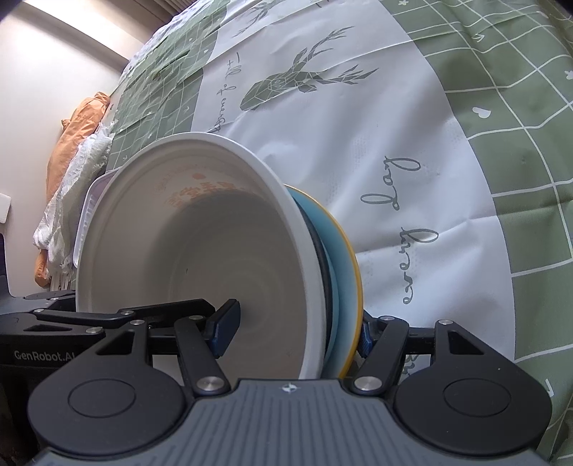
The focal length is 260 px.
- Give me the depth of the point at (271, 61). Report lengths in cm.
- 28.0 centimetres
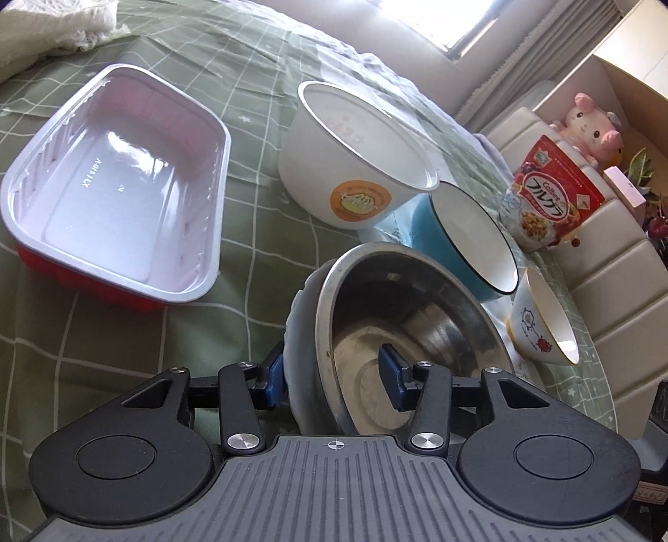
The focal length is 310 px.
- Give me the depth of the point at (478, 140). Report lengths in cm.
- 127.9 centimetres
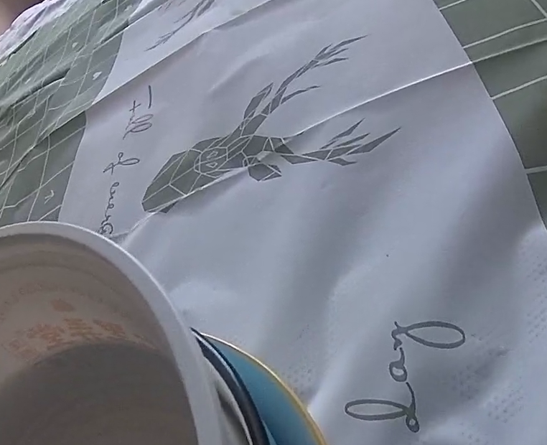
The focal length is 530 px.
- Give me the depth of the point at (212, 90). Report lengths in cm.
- 36.4 centimetres
